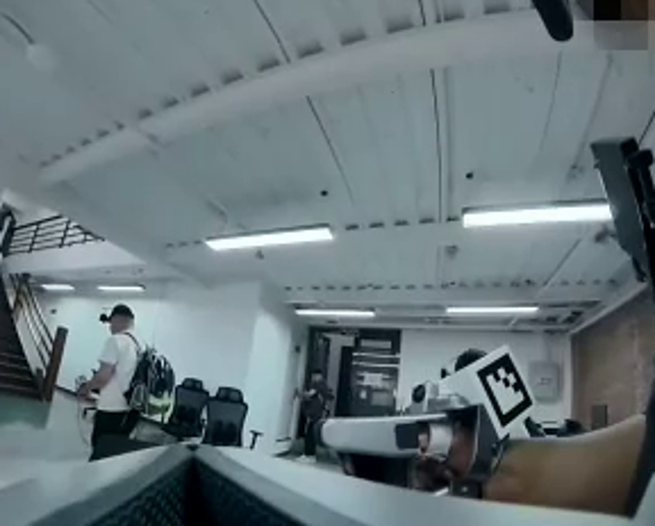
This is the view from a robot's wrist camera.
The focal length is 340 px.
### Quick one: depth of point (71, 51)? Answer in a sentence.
The distance from the camera to point (71, 51) is 148.1 cm.

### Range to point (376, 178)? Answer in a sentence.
Along the camera's viewing axis, point (376, 178) is 292.1 cm out.

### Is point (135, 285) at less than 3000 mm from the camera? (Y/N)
N

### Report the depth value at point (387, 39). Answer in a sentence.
Measured from the camera, point (387, 39) is 166.5 cm away.

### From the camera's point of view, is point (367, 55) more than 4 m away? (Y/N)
N

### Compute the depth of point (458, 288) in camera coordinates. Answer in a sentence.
Point (458, 288) is at a depth of 524.2 cm.

